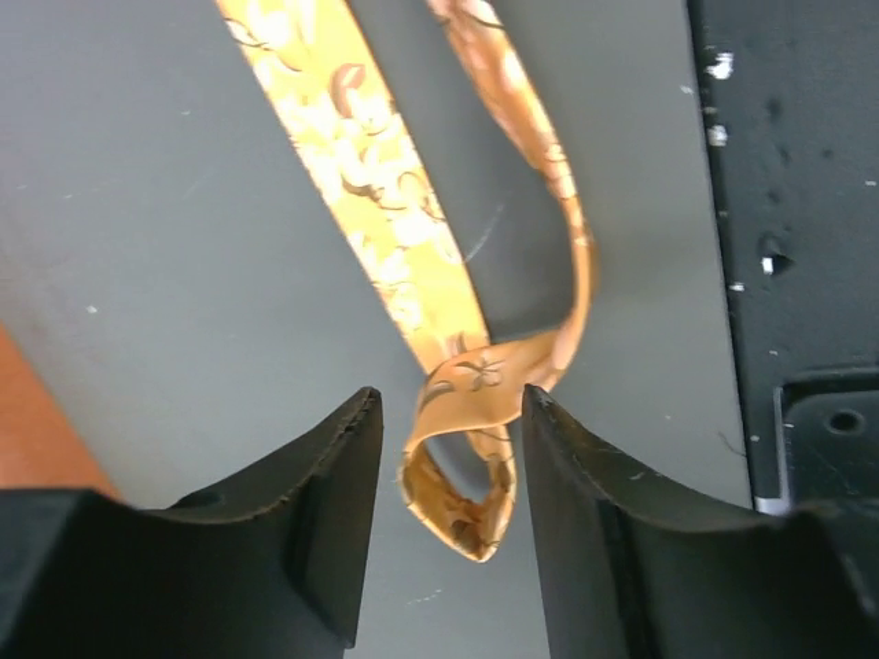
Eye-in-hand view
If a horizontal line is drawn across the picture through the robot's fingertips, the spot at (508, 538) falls below it.
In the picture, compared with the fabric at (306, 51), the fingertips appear lower.
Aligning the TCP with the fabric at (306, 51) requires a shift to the left.
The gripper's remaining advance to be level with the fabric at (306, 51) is 3.5 in.
